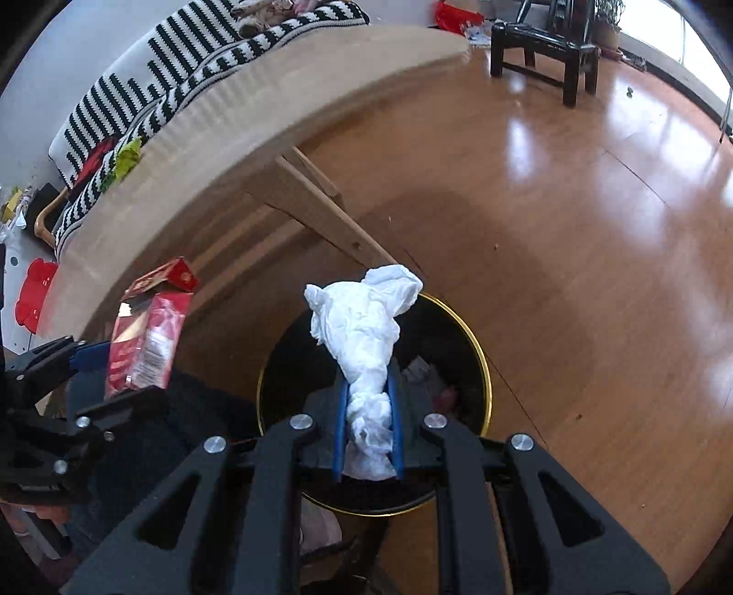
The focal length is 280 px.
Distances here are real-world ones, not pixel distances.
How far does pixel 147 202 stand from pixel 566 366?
2.322 ft

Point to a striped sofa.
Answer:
(183, 60)

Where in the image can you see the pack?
(146, 338)

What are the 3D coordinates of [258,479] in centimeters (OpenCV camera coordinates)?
(-2.6, 4.2, 5.3)

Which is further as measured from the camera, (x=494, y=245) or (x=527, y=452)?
(x=494, y=245)

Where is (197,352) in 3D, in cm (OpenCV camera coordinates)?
(-49.3, 15.1, 69.9)

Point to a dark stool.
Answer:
(544, 46)

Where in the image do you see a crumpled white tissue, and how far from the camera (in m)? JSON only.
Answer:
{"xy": [366, 320], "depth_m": 0.118}

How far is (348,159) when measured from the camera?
82.7cm

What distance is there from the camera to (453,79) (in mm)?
956

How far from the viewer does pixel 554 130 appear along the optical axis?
0.690 meters

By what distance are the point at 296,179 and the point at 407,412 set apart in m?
0.263

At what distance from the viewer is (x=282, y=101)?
203mm

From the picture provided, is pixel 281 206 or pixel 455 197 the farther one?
pixel 455 197

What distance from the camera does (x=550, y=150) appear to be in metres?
0.659

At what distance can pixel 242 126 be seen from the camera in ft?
0.672

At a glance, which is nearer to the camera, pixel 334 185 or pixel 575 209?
pixel 575 209

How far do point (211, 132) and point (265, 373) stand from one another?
0.920 feet

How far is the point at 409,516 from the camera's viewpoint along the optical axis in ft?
1.328

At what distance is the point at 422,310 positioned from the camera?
31.3 cm

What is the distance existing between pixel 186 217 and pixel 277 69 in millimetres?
301
